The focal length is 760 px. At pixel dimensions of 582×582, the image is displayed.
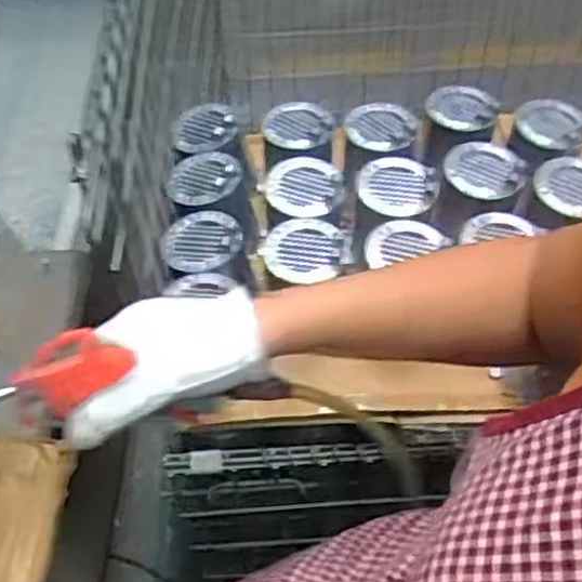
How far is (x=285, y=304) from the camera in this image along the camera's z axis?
1.511 feet

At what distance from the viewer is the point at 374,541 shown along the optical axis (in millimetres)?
548

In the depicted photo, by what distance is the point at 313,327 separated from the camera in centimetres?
45.9

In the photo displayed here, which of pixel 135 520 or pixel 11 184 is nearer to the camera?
pixel 11 184

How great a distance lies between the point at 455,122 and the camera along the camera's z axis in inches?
34.50

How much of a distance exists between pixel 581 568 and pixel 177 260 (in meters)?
0.601

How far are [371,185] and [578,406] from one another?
553 millimetres

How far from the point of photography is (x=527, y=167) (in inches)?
32.65

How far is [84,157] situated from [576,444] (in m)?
0.397

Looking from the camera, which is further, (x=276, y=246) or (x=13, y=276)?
(x=276, y=246)

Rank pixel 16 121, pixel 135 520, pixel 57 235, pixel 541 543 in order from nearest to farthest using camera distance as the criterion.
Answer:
pixel 541 543, pixel 57 235, pixel 16 121, pixel 135 520

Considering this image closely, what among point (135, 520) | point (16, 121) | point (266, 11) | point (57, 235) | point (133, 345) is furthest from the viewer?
point (266, 11)

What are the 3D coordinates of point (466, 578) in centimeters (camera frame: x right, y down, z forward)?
(6.7, 11.0, 29.6)

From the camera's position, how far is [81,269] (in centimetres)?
60.7

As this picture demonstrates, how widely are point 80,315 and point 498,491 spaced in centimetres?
38.4

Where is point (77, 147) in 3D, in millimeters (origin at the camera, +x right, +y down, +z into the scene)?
(-153, -103, 539)

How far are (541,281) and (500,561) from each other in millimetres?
223

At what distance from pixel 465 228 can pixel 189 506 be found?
1.480 feet

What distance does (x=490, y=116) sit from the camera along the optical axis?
0.877m

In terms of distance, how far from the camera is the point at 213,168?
2.868 ft

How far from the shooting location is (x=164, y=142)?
970 millimetres

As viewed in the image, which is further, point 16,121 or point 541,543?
point 16,121

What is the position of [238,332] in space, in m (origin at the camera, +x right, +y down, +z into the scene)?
(-0.031, 0.024, 0.448)
